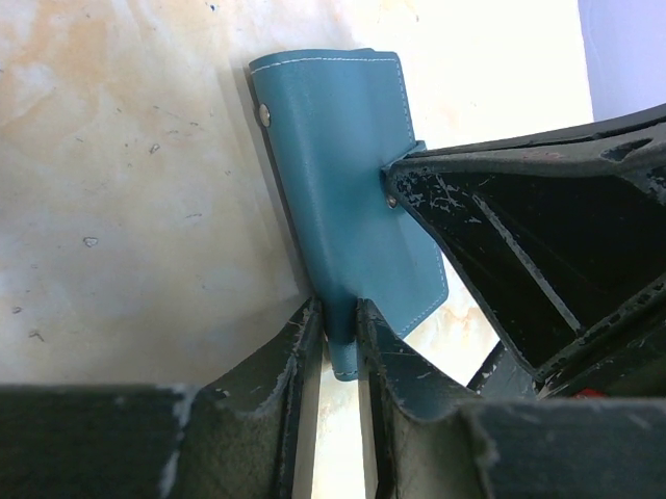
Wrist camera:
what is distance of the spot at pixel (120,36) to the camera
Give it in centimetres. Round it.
11 cm.
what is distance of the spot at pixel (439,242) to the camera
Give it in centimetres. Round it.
15 cm.
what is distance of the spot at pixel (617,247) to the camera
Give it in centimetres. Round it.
11 cm.
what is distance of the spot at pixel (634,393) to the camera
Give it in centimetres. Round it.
10 cm.
